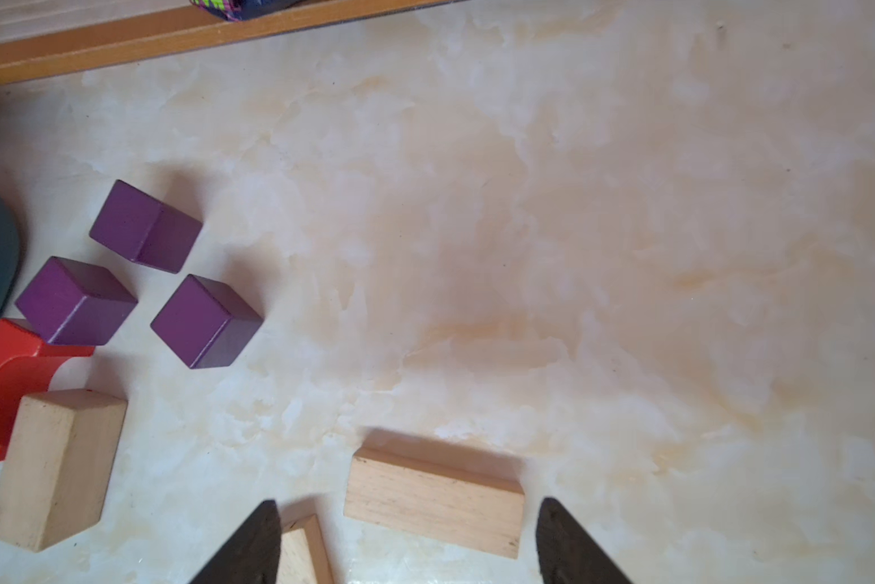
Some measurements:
With respect to the gripper tips, the lateral displacement of the matte dark-purple cube located at (207,323) is 3.5 inches to the left.
The left/right gap between the gripper fingers and the red arched block measures 7.4 inches to the left.
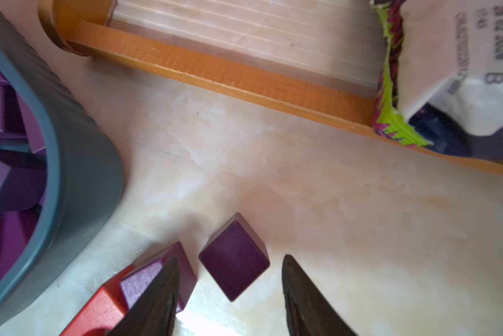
With respect to the gripper tips, the lateral displacement of the purple brick located at (0,183) is 5.5 inches to the left.
The left/right gap between the gripper fingers and the shallow teal plastic bin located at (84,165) measures 2.8 inches to the left.
